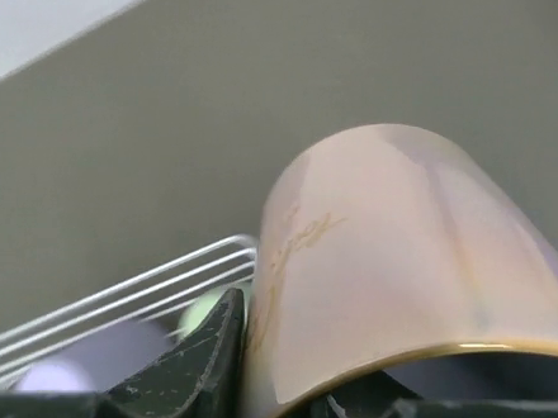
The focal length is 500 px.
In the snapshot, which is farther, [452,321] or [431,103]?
[431,103]

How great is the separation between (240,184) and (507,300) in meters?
0.419

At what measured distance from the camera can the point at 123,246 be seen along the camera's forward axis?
1.668 ft

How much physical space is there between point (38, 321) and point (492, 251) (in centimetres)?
51.7

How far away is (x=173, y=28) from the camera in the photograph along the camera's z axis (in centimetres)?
55.2

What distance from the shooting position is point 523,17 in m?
0.464

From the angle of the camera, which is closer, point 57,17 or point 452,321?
point 452,321

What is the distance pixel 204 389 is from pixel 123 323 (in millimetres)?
377

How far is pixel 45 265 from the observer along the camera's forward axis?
52.6 centimetres

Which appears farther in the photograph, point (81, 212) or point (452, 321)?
point (81, 212)

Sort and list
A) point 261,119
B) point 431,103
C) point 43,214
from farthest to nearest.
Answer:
point 43,214, point 261,119, point 431,103

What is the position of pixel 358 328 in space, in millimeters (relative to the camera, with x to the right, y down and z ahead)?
(14, 21, 84)

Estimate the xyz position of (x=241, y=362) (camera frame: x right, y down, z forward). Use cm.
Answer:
(-0.8, 3.3, 10.5)

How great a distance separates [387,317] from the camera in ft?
0.276

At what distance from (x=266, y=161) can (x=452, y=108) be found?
180mm

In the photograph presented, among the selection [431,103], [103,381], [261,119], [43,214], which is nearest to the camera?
[103,381]

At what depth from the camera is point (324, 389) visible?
0.253 ft

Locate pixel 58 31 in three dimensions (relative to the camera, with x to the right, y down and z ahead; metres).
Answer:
(-0.250, -0.202, 0.569)

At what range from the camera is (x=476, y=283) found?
87mm

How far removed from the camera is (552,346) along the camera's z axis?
77mm

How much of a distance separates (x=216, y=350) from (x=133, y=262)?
16.93 inches

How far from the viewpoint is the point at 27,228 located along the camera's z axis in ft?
1.774

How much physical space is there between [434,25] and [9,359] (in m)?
0.547
